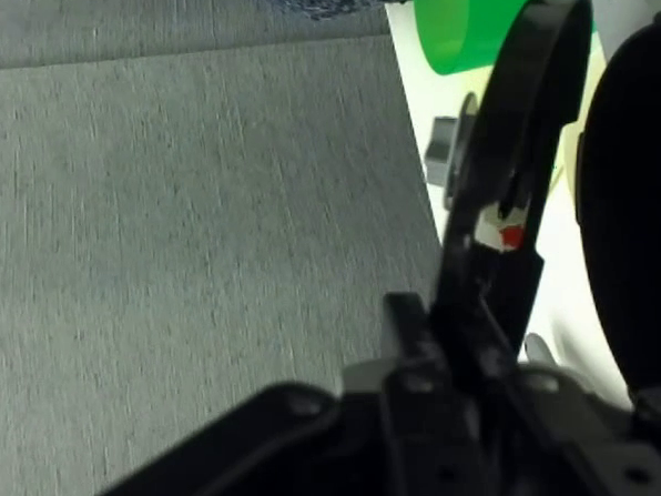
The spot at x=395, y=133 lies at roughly 40.1 in from the camera.
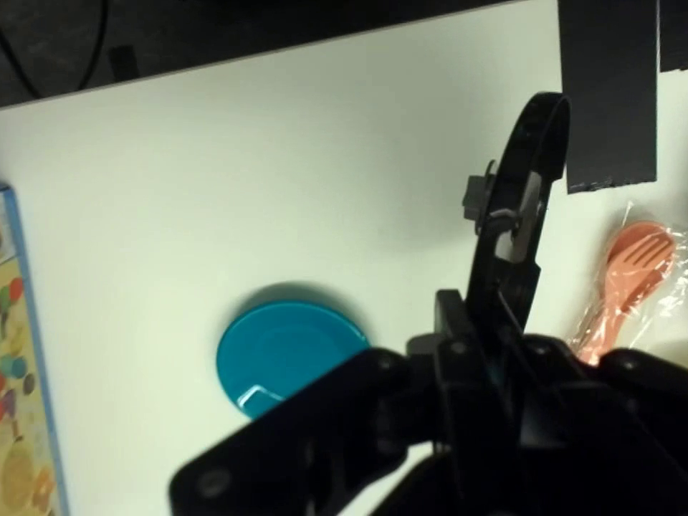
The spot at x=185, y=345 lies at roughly 13.3 in from the camera.
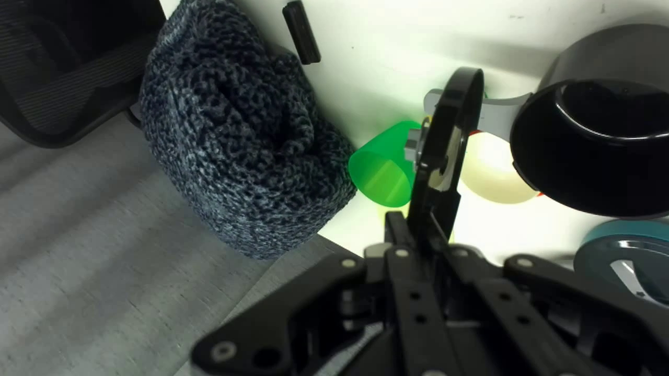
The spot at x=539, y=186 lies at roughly 11.8 in from the camera.
